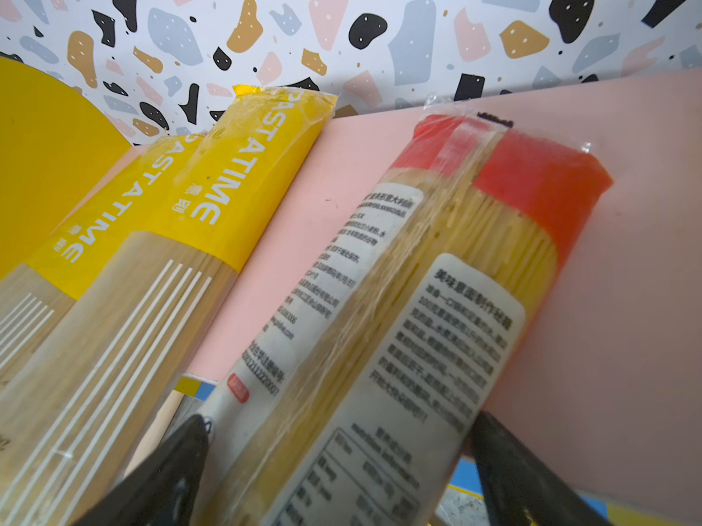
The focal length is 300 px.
Pixel (376, 228) — depth (centimetres)?
10.9 cm

Given 7 cm, is pixel (671, 292) nearer the camera than that? (Y/N)
N

Is pixel (496, 190) nearer to the camera than pixel (195, 243), or the other way round?
pixel (496, 190)

Judging by depth only, is pixel (485, 424) nearer to the viewer than pixel (549, 39)? (Y/N)
Y

Find the real distance, not the image one, between pixel (376, 228) and pixel (671, 292). Measure in centimetres.
10.6 cm

